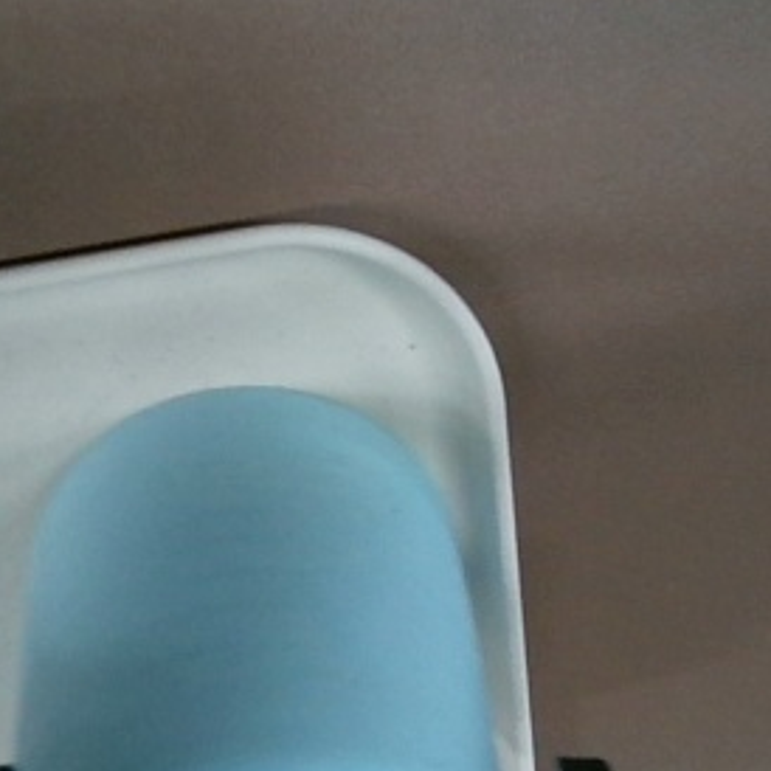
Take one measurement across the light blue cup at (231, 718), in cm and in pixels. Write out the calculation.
Real size: about 5.7 cm
Opposite edges: (23, 718), (488, 718)
Size in pixels = 488 - 23 = 465 px
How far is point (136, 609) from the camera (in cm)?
13.4
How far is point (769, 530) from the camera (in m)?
0.210
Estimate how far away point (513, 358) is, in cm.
18.9
